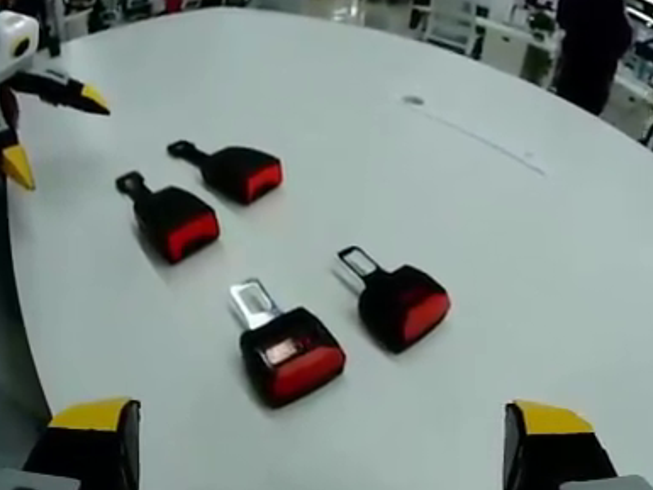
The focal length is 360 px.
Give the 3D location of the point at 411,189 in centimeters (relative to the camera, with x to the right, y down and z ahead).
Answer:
(9.2, -6.0, 37.9)

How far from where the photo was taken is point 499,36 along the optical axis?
7.960 ft

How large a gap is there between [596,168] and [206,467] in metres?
0.695

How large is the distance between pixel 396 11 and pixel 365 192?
5505 millimetres

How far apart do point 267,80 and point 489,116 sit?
421mm

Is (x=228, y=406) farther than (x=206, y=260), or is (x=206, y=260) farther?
(x=206, y=260)

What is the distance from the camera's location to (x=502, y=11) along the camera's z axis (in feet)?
10.956

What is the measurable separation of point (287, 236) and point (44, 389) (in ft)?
0.759

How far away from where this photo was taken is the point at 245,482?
0.534 feet

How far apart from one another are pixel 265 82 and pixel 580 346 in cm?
62.6

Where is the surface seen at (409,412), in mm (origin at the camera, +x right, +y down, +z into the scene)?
(52, 104, 202)

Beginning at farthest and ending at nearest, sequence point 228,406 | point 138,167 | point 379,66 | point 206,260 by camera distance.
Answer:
point 379,66, point 138,167, point 206,260, point 228,406

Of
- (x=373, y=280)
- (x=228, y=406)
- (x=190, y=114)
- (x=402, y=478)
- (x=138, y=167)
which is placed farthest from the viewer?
(x=190, y=114)

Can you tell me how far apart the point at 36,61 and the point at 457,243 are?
496 mm

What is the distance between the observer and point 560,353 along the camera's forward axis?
9.32 inches

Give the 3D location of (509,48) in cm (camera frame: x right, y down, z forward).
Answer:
(156.4, -162.7, 242.1)

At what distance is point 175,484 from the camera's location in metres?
0.154

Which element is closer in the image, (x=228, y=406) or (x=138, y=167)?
(x=228, y=406)

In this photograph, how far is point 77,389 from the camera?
0.182 meters

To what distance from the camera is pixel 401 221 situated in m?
0.337

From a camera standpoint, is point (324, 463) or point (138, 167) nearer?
point (324, 463)

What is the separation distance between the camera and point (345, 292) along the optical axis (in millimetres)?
269

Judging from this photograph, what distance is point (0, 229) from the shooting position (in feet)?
0.956
